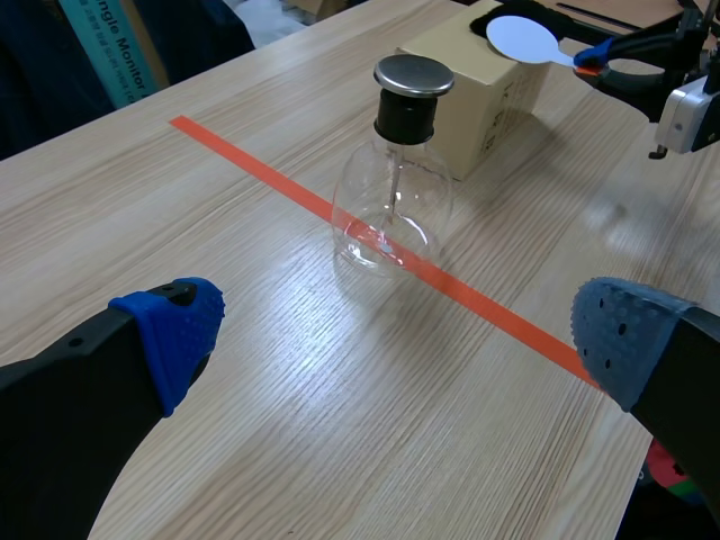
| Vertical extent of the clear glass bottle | 6.0 in |
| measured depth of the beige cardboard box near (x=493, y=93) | 14.8 in |
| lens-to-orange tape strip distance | 13.3 in |
